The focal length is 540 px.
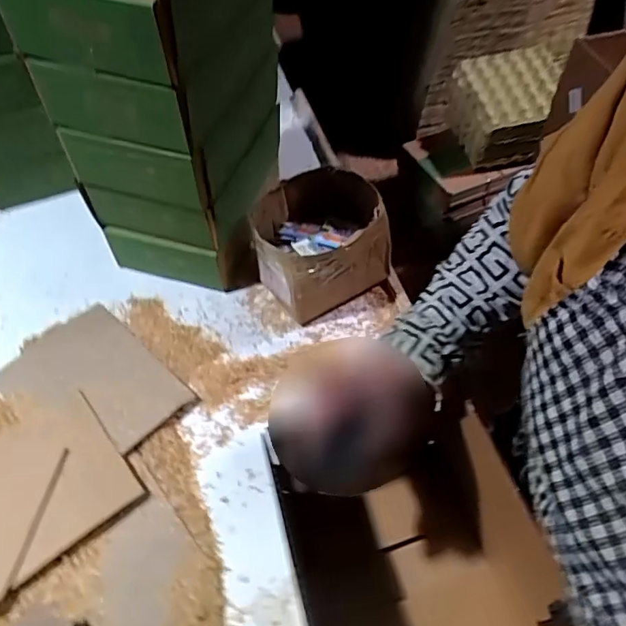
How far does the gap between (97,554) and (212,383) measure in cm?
24.1

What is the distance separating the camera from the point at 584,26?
77.53 inches

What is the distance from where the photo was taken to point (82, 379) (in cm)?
71.8

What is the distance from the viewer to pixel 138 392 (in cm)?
71.0

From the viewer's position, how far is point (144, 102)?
580 mm

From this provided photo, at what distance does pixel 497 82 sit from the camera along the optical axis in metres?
1.613

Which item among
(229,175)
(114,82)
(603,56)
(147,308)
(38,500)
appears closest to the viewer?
(114,82)

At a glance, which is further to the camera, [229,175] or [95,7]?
[229,175]

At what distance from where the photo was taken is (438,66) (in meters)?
1.885

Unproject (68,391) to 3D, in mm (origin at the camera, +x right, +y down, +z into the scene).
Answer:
(-323, 103, 705)

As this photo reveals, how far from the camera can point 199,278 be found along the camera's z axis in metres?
0.884

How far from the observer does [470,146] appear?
1643 millimetres

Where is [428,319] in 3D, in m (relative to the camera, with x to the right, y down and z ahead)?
(0.102, 0.005, 0.484)

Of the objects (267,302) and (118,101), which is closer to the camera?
(118,101)

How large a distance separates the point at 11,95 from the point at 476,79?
129.0 cm

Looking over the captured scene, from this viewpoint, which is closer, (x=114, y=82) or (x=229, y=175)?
(x=114, y=82)

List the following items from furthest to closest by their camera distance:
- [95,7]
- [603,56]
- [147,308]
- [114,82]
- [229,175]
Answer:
[603,56]
[147,308]
[229,175]
[114,82]
[95,7]

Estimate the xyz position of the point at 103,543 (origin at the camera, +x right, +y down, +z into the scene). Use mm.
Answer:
(-236, 259, 606)

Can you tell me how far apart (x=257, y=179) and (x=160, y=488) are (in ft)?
1.502

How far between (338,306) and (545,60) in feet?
4.289

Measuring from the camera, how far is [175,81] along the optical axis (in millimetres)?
546

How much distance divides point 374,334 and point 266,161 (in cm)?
31.2

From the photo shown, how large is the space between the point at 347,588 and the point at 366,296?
396 millimetres
